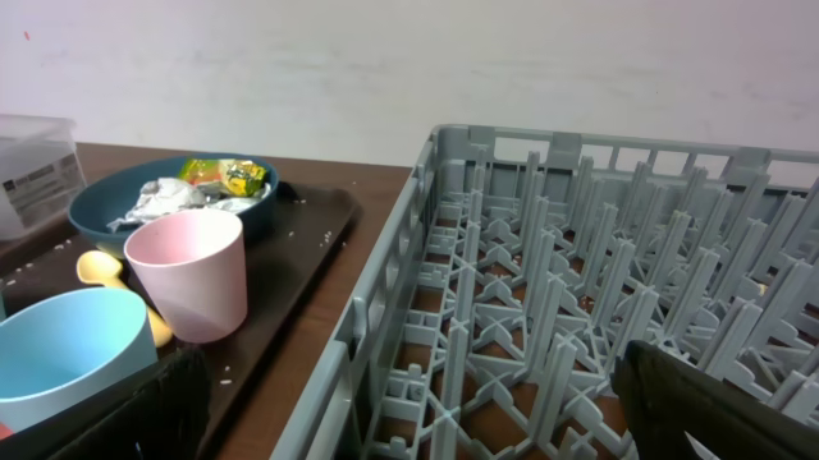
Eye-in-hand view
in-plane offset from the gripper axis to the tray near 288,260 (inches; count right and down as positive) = [-4.7, 5.1]
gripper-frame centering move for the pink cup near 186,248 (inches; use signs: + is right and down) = [-6.9, 3.1]
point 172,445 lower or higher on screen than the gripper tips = lower
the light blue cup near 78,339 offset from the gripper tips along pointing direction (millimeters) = 120
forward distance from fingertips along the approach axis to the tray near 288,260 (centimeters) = 29.0
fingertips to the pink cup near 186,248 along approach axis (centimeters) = 21.6
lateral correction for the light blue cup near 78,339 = left
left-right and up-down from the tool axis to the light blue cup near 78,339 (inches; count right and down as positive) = [-7.6, 3.5]
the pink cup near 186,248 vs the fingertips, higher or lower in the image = higher
